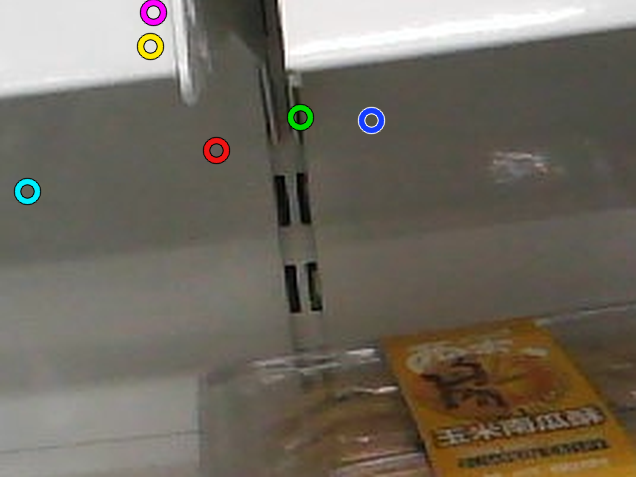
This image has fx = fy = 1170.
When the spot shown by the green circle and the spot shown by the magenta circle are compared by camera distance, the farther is the spot shown by the green circle.
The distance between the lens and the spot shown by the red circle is 60 cm.
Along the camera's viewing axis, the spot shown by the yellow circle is 23 cm out.
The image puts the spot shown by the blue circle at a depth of 60 cm.
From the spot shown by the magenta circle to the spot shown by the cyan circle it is 39 cm.
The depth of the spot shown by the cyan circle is 61 cm.
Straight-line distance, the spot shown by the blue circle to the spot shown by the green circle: 4 cm.
